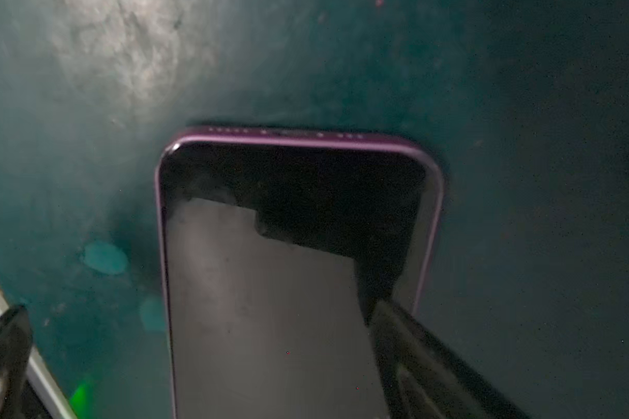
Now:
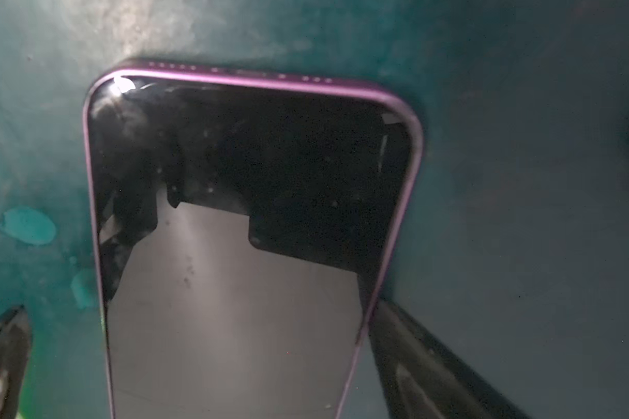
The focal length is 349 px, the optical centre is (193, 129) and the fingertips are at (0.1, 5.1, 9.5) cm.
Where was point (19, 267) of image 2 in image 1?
[95, 295]
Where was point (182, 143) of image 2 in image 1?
[240, 193]
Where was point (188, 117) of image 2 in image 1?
[244, 171]
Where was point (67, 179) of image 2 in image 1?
[139, 218]
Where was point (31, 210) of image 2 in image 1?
[107, 244]
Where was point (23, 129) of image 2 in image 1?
[104, 178]
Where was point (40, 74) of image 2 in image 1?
[120, 134]
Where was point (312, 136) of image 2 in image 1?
[349, 181]
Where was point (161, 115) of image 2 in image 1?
[221, 171]
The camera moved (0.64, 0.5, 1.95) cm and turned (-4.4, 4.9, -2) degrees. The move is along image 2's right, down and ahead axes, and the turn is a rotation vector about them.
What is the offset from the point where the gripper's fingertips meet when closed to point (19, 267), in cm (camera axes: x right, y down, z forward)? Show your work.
In image 1: (95, 295)
Lens distortion: small
Corrected for the turn = (95, 295) rotated by (4.4, -4.9, 2) degrees = (60, 263)
Parallax in x = 60 - 19 = 41 px
Pixels from centre = 60 - 193 = -133 px
Depth = (focal length * move right - pixels from centre * move ahead) / parallax = (349 * 0.64 - (-133) * 1.95) / 41 = (223.36 - (-259.35)) / 41 = 482.71 / 41 = 11.8 cm
Right of the camera ~ -5.9 cm
Down from the camera ~ 4.4 cm
From the fingertips = (right, down, depth) - fingertips = (-5.9, 4.4, 11.8) - (0.1, 5.1, 9.5) = (-6.0, -0.7, 2.3) cm
Would closing now pinch that exact spot? no
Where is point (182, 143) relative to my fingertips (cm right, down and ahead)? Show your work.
In image 1: (240, 193)
Lens distortion: small
Corrected for the turn = (240, 193) rotated by (4.4, -4.9, 2) degrees = (208, 166)
Parallax in x = 208 - 182 = 26 px
Pixels from centre = 208 - 193 = 15 px
Depth = (focal length * move right - pixels from centre * move ahead) / parallax = (349 * 0.64 - 15 * 1.95) / 26 = (223.36 - 29.25) / 26 = 194.11 / 26 = 7.5 cm
Right of the camera = (x - centre x) * depth / focal length = (182 - 193) * 7.5 / 349 = -0.2 cm
Down from the camera = (y - centre y) * depth / focal length = (143 - 129) * 7.5 / 349 = 0.3 cm
From the fingertips = (right, down, depth) - fingertips = (-0.2, 0.3, 7.5) - (0.1, 5.1, 9.5) = (-0.3, -4.8, -2.0) cm
Would closing now pinch that exact spot? no
